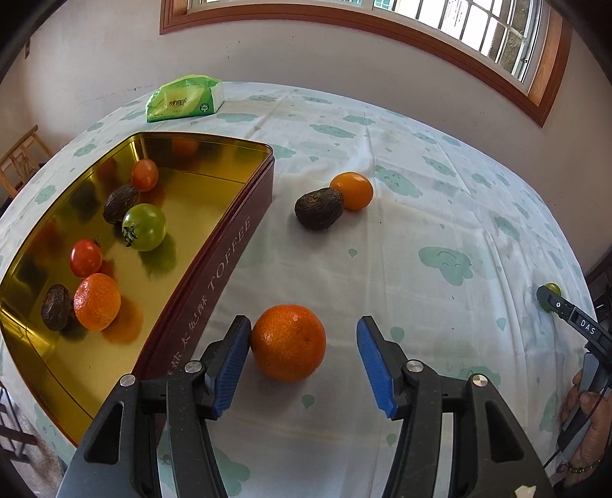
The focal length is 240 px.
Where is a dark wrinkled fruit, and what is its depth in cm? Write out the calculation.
Pixel: (319, 208)
Endpoints: (297, 217), (343, 202)
Span in pixels = √((343 - 297)² + (217 - 202)²) = 48 px
Actual span ≈ 3.8 cm
Depth = focal length × actual span / span in pixels = 240 × 3.8 / 48 = 19.0 cm
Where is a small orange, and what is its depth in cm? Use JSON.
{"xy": [287, 336], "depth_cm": 10.5}
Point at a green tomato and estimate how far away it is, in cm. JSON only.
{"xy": [143, 227], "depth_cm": 13.6}
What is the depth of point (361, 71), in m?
0.564
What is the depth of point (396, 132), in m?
0.382
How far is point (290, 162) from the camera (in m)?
0.252
